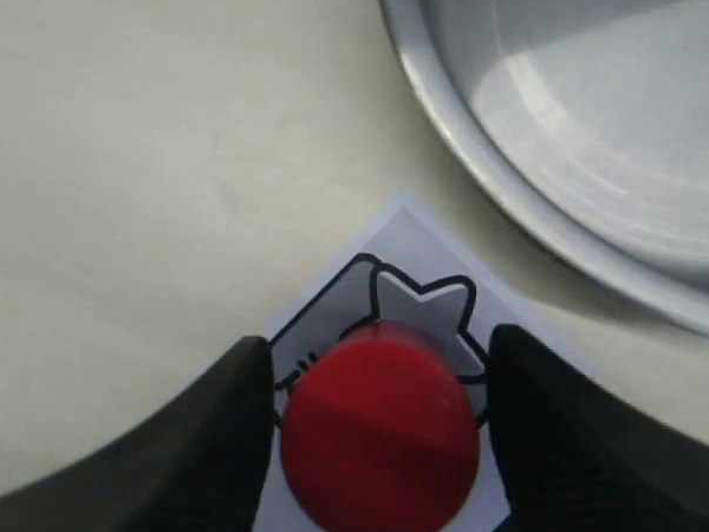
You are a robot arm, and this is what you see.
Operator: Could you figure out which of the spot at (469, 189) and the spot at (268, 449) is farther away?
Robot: spot at (469, 189)
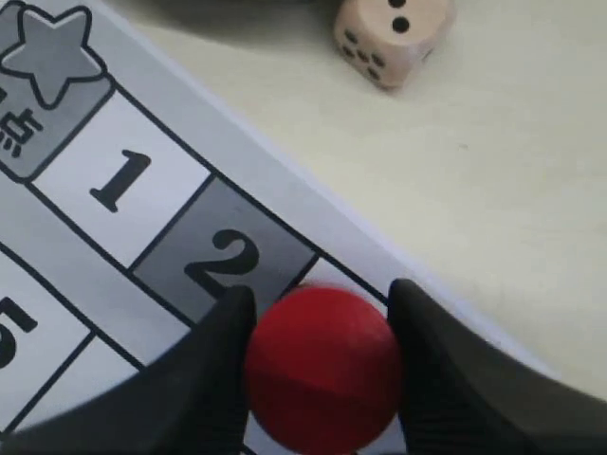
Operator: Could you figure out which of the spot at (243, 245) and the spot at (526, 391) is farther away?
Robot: spot at (243, 245)
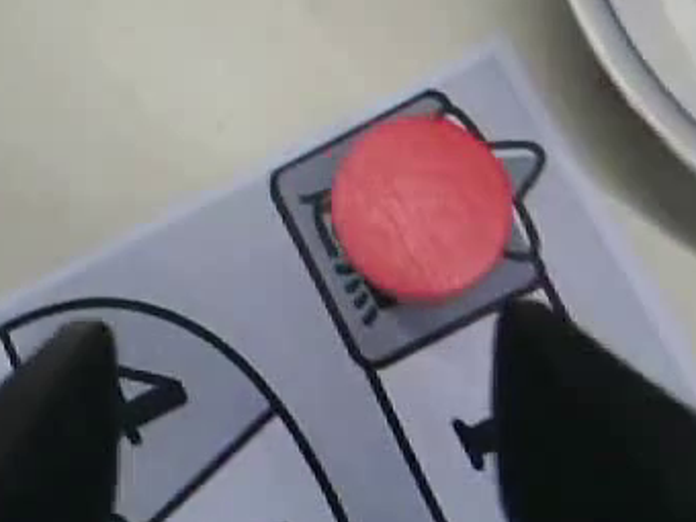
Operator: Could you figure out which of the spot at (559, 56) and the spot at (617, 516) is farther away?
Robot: spot at (559, 56)
